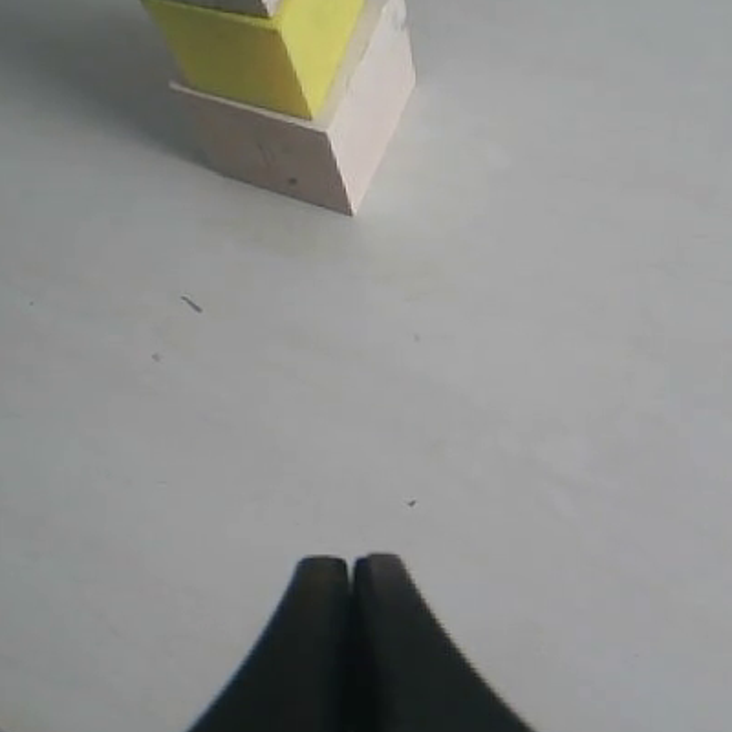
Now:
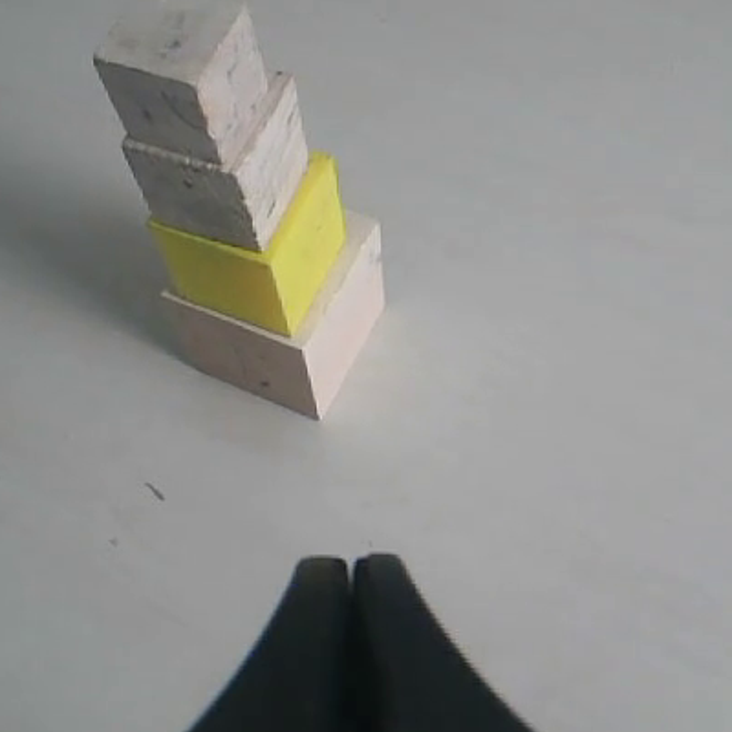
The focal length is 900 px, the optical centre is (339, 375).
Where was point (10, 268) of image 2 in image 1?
[13, 82]
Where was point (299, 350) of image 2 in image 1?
[322, 133]
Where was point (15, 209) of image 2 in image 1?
[10, 17]
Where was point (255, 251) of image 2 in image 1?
[262, 17]
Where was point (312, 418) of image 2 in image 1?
[345, 214]
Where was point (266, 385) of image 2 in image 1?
[293, 182]
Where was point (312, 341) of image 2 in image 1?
[336, 122]
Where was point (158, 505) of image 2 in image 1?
[195, 318]
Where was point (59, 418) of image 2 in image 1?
[84, 237]
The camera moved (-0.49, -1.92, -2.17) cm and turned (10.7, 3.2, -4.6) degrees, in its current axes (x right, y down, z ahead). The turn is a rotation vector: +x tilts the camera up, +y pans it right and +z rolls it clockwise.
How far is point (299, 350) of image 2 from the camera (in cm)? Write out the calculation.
Match in image 1: (322, 133)
Lens distortion: small
With the camera's turn undone = (322, 133) rotated by (-10.7, -3.2, 4.6) degrees = (285, 304)
Disparity in y = 304 - 350 = -46 px
Pixels from centre = 304 - 375 = -71 px
Depth = (focal length * move down - pixels from centre * move ahead) / disparity = (900 * (-1.92) - (-71) * (-2.17)) / (-46) = (-1728 - 154.07) / (-46) = -1882.07 / (-46) = 40.9 cm
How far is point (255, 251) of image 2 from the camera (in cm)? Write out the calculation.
Match in image 1: (262, 17)
Lens distortion: small
With the camera's turn undone = (262, 17) rotated by (-10.7, -3.2, 4.6) degrees = (238, 192)
Disparity in y = 192 - 251 = -59 px
Pixels from centre = 192 - 375 = -183 px
Depth = (focal length * move down - pixels from centre * move ahead) / disparity = (900 * (-1.92) - (-183) * (-2.17)) / (-59) = (-1728 - 397.11) / (-59) = -2125.11 / (-59) = 36.0 cm
